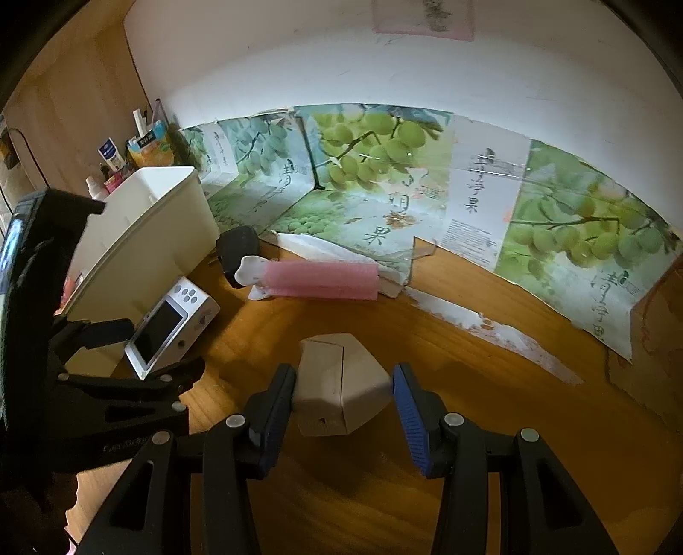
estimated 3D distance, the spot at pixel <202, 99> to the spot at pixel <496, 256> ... 42 cm.
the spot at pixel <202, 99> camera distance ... 25 cm.
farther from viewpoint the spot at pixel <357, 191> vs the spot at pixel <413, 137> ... The spot at pixel <357, 191>.
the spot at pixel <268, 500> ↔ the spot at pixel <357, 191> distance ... 28 cm.
